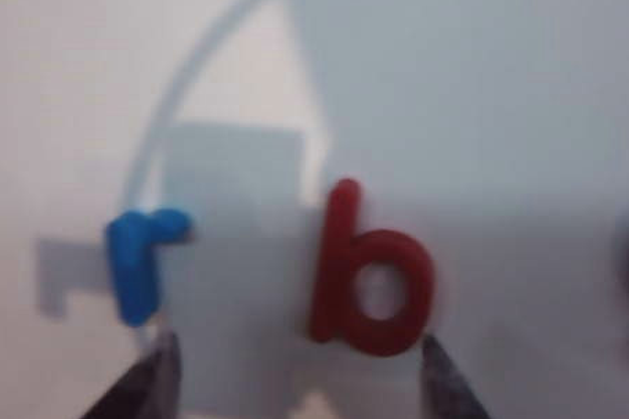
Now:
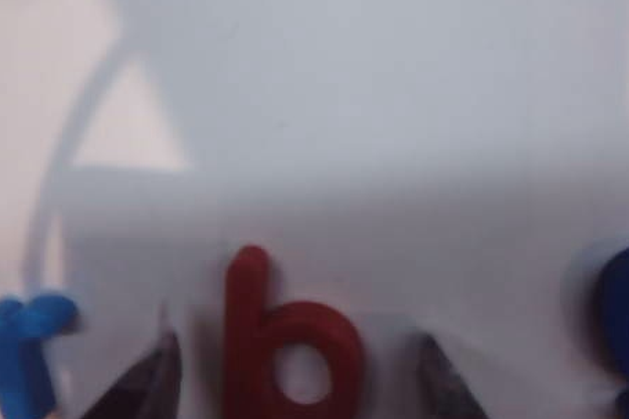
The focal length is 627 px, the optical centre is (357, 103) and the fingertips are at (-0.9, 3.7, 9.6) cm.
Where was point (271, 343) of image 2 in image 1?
[357, 264]
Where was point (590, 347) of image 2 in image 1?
out of view
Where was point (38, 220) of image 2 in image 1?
[158, 142]
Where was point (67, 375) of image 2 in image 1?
[174, 280]
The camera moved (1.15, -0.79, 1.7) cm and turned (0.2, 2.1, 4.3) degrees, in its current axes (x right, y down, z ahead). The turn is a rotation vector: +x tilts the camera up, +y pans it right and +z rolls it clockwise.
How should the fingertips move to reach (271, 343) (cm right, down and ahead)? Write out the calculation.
Match in image 1: (357, 264)
Lens distortion: small
Corrected for the turn = (357, 264) rotated by (-0.2, -2.1, -4.3) degrees = (346, 267)
Parallax in y = 267 - 343 = -76 px
Pixels from centre = 267 - 103 = 164 px
Depth = (focal length · move down - pixels from centre · move ahead) / parallax = (627 · (-0.79) - 164 · 1.7) / (-76) = (-495.33 - 278.8) / (-76) = -774.13 / (-76) = 10.2 cm
Right of the camera = (x - centre x) · depth / focal length = (271 - 357) · 10.2 / 627 = -1.4 cm
Down from the camera = (y - centre y) · depth / focal length = (343 - 103) · 10.2 / 627 = 3.9 cm
From the fingertips = (right, down, depth) - fingertips = (-1.4, 3.9, 10.2) - (-0.9, 3.7, 9.6) = (-0.5, 0.2, 0.6) cm
Between the fingers? yes
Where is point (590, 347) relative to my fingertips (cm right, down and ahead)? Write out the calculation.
Match in image 1: out of view, so can't triangulate
Depth ≈ 9.7 cm
Right of the camera = (x - centre x) · depth / focal length = (590 - 357) · 9.7 / 627 = 3.6 cm
Down from the camera = (y - centre y) · depth / focal length = (347 - 103) · 9.7 / 627 = 3.8 cm
From the fingertips = (right, down, depth) - fingertips = (3.6, 3.8, 9.7) - (-0.9, 3.7, 9.6) = (4.5, 0.1, 0.1) cm
Between the fingers? maybe
